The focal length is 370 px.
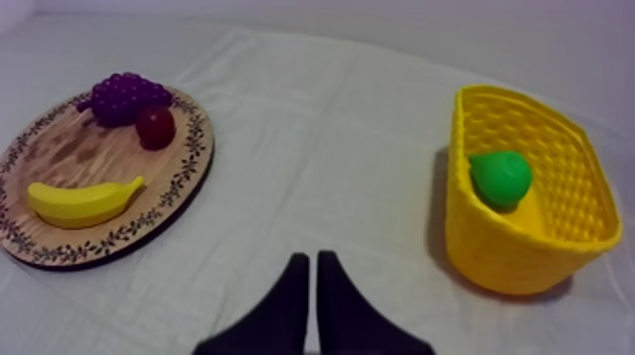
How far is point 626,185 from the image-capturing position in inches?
17.91

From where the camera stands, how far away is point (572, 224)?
1.089ft

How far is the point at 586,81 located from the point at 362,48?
418 mm

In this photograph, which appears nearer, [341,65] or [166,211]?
[166,211]

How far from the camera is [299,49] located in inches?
23.28

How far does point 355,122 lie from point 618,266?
1.297 feet

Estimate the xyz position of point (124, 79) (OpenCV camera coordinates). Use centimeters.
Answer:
(-26.2, -12.8, 40.8)

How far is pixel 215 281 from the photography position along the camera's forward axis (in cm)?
29.4

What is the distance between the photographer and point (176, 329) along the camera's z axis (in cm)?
25.8

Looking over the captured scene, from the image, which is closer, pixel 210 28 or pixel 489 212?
pixel 489 212

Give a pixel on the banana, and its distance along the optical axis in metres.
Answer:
(80, 201), 0.290 metres

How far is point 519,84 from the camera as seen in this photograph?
22.75 inches

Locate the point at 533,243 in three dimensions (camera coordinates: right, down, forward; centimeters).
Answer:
(15.1, 4.7, 23.8)

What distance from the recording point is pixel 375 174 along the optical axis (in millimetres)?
407

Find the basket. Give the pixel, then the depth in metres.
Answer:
(491, 241), 0.261 metres

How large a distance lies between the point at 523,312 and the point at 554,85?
0.447 metres

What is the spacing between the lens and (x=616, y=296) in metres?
0.316

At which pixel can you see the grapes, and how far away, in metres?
(128, 96), 0.400 metres

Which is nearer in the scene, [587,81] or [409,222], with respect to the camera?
[409,222]

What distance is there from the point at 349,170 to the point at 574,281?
0.289 metres

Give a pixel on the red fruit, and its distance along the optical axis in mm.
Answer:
(156, 126), 374 mm
